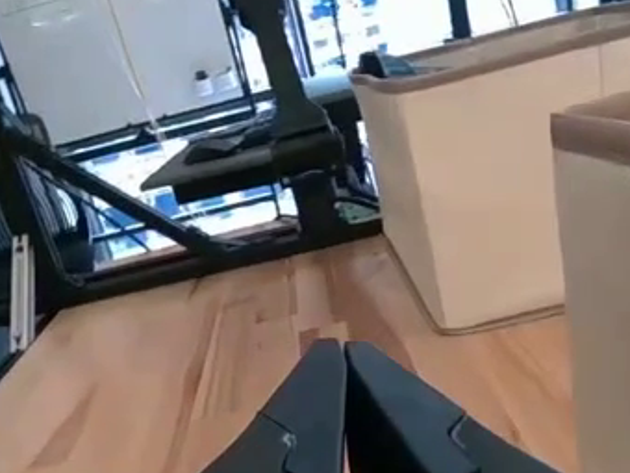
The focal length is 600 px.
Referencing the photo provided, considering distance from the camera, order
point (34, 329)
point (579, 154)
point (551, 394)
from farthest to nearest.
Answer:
1. point (34, 329)
2. point (551, 394)
3. point (579, 154)

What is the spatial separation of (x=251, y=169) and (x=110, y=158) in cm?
275.8

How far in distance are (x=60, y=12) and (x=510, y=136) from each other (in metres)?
3.668

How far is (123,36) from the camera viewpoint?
3.517 meters

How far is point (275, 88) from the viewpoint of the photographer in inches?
29.78

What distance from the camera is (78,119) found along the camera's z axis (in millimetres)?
3621

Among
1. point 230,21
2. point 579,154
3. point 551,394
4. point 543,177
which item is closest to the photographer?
point 579,154

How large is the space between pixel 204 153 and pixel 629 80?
996 millimetres

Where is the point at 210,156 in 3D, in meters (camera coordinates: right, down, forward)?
(-0.225, -0.169, 1.284)

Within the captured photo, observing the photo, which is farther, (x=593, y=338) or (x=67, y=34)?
(x=67, y=34)

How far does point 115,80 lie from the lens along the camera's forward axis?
3.570m

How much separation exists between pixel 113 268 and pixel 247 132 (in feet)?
1.943

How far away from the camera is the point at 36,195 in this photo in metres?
0.743

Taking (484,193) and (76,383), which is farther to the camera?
(76,383)

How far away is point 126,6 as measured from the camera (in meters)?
3.482

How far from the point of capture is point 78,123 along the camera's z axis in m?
3.627

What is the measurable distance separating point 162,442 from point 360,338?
18.6 centimetres

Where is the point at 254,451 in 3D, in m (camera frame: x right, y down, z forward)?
(-0.007, 0.023, 0.064)

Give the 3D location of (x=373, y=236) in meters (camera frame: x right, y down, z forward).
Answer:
(0.074, 0.001, 0.771)

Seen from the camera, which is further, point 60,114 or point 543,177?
point 60,114

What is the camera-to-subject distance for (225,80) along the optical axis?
3.579m

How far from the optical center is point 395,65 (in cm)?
60.8

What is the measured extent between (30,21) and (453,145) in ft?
12.226
